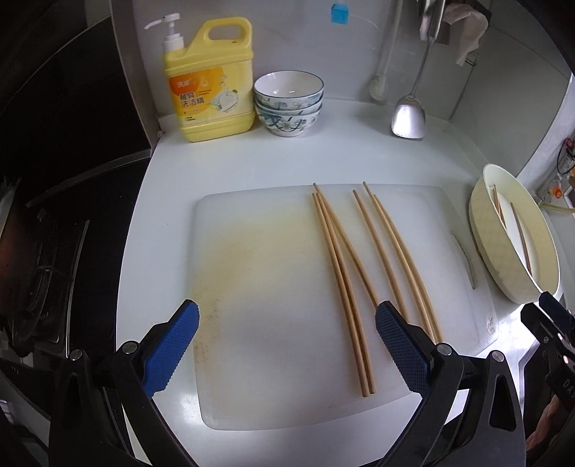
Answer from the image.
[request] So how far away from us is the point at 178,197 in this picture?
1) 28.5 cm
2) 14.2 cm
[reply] 1
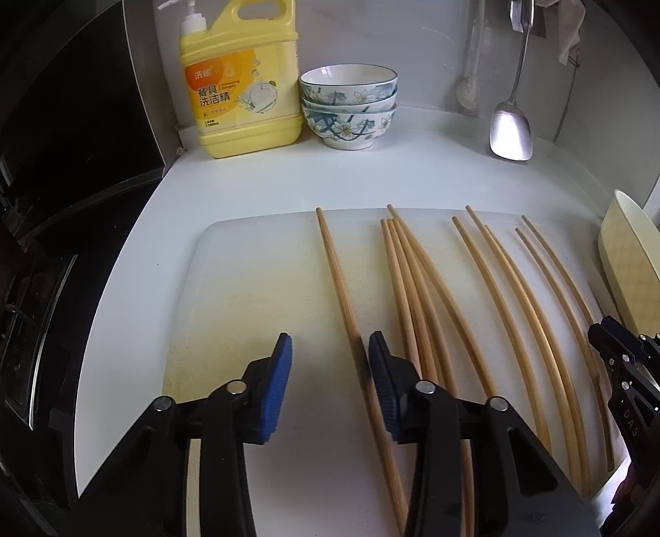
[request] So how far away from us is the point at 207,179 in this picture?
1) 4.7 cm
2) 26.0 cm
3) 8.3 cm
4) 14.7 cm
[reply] 2
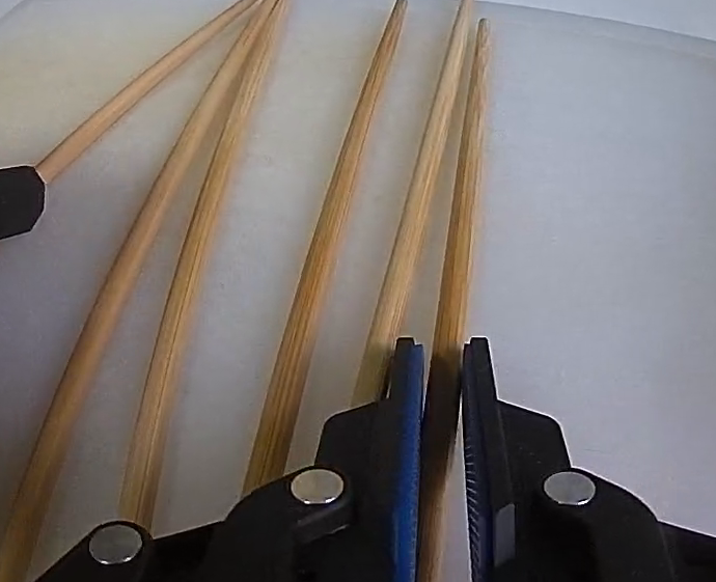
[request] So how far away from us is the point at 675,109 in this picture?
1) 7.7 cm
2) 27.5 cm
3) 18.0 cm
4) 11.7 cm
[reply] 3
